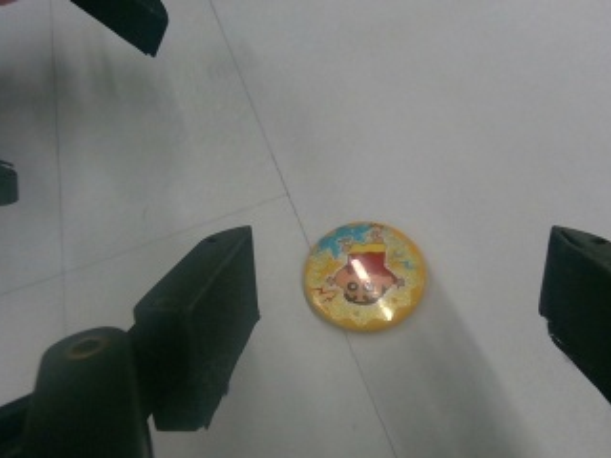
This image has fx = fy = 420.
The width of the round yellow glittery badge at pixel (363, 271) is 4 cm.
